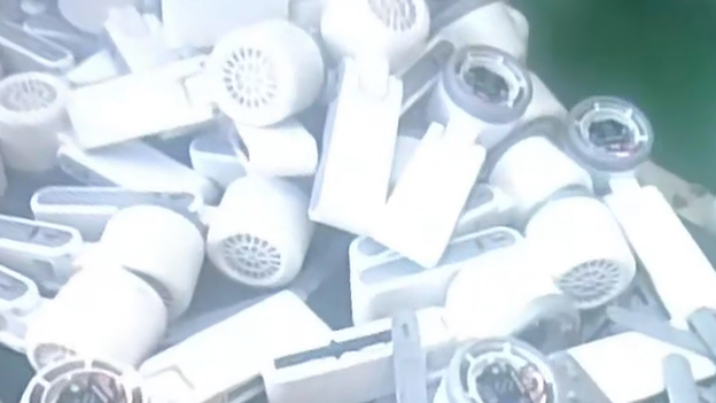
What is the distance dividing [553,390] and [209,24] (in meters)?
0.322

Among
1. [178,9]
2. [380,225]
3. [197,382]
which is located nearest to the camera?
[197,382]

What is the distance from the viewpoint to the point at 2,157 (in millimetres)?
591

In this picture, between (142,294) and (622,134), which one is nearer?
(142,294)

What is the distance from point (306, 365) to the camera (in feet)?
1.464

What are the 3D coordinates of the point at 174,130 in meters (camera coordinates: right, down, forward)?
(-0.121, -0.047, 0.582)

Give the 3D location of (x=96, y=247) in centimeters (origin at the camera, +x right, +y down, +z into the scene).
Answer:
(-14.7, 2.6, 50.0)

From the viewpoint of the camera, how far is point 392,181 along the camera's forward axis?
20.10 inches

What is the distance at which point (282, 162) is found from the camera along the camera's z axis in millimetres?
528

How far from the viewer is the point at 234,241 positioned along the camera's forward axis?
1.678ft

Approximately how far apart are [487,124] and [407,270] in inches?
4.76

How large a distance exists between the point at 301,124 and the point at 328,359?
6.22 inches

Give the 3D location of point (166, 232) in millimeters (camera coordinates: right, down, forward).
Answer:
(-109, 18, 503)

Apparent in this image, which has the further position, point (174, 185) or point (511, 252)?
point (174, 185)

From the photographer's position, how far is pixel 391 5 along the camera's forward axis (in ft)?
1.759

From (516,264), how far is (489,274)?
1.8cm

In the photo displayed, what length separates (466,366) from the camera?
42.3 cm

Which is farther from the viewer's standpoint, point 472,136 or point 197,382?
point 472,136

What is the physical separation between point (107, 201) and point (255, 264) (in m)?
0.099

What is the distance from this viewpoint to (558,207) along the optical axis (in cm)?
53.2

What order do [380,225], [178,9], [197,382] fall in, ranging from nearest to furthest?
[197,382]
[380,225]
[178,9]

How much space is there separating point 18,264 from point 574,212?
0.325 meters

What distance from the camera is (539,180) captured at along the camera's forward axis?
0.552 metres
